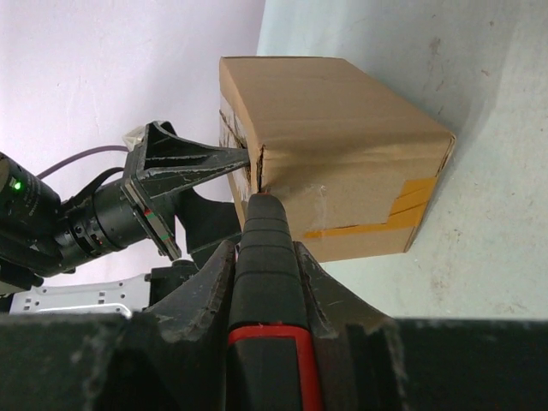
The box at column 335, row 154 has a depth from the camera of 0.199m.
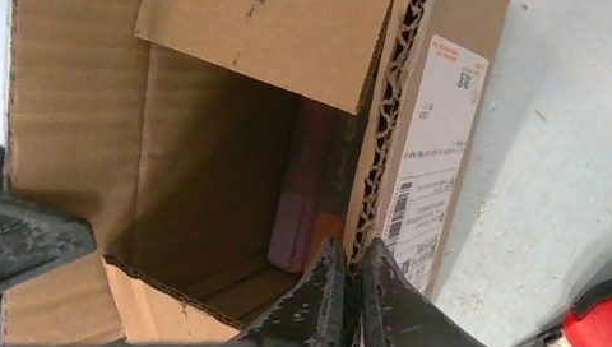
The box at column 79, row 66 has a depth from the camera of 0.199m.
